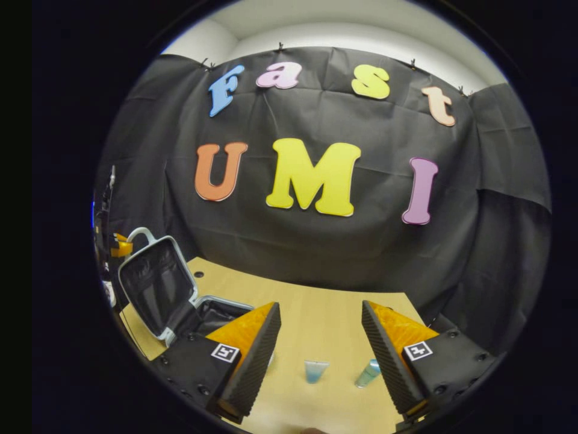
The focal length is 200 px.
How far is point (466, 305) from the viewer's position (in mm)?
583

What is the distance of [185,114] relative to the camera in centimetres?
94.4

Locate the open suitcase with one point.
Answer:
[155,283]

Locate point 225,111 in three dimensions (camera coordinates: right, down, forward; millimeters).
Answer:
(-376, -637, 835)

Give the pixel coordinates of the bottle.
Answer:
[368,374]

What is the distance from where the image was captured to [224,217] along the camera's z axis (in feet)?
2.988

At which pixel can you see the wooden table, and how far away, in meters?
[321,319], 0.569 meters

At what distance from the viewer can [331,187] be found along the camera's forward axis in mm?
703

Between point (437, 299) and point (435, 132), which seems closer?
point (435, 132)

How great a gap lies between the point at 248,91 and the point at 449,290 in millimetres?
1682

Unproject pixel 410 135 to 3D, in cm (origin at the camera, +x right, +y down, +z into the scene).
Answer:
(50.9, -41.2, 62.4)

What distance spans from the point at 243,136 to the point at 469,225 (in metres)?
1.275

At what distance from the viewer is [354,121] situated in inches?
26.13

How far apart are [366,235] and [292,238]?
305 mm

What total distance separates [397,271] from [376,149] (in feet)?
2.052

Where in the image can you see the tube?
[315,371]

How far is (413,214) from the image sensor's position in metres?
0.654

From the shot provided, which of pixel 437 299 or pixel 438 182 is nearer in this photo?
pixel 438 182

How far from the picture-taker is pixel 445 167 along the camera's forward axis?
0.614 metres

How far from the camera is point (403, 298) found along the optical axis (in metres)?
0.688
